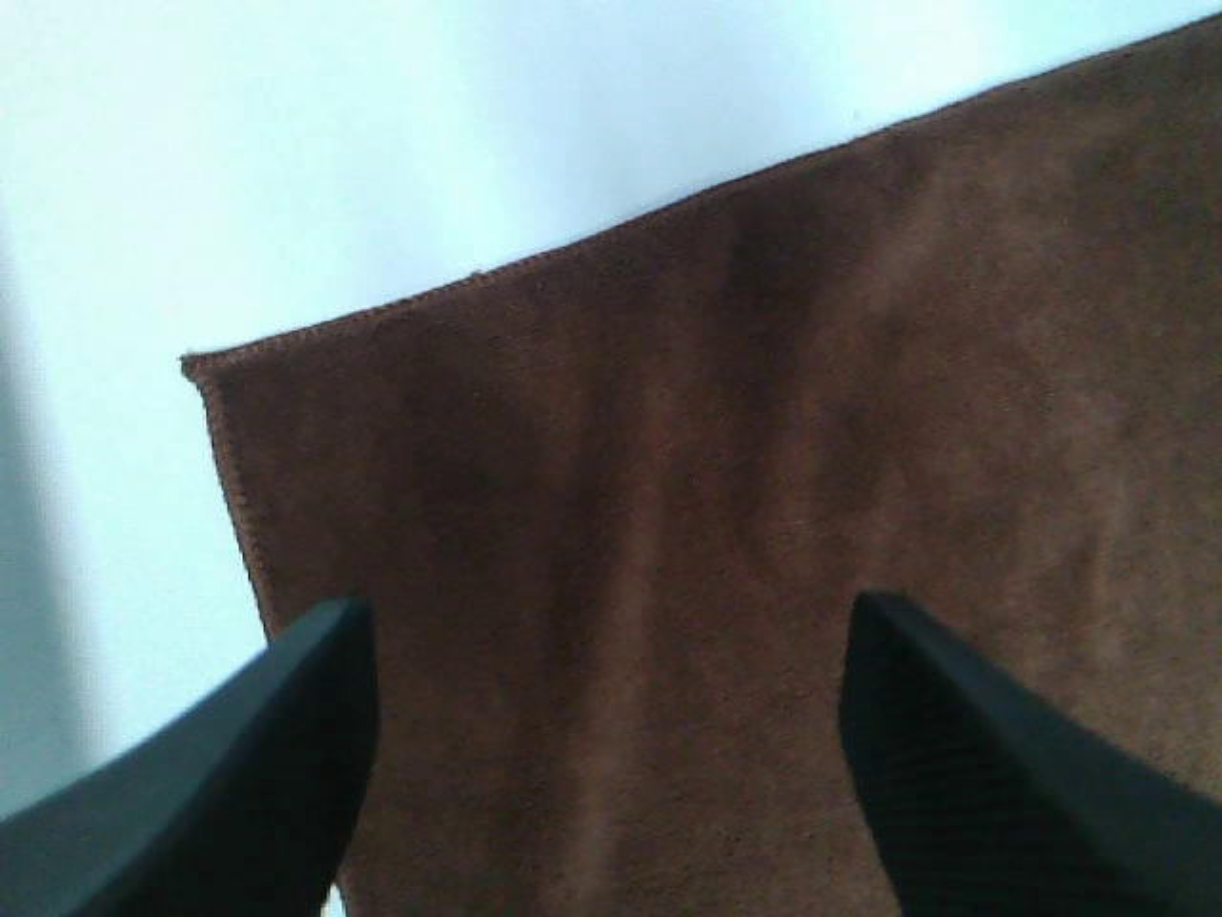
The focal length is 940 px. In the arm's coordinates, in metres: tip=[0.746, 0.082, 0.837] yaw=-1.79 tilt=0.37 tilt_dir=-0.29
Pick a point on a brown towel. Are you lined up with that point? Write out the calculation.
Brown towel: at (613, 469)
Going straight down, the gripper lands at: (585, 549)
Gap right in the picture: about 0.007 m
Gap up in the picture: about 0.019 m
Picture right, in the arm's axes = (cos(yaw), sin(yaw)) = (cos(-1.79), sin(-1.79)) = (-0.217, -0.976)
Picture up, in the arm's axes = (-sin(yaw), cos(yaw)) = (0.976, -0.217)
Move = gap right * picture right + gap up * picture up = 0.007 * (-0.217, -0.976) + 0.019 * (0.976, -0.217) = (0.017, -0.011) m
Target = tip + move = (0.746, 0.082) + (0.017, -0.011) = (0.763, 0.071) m
Length of the move = sqrt(0.017^2 + (-0.011)^2) = 0.02025 m
Lined up (within 0.02 m)? 0.02025 >= 0.02, so no
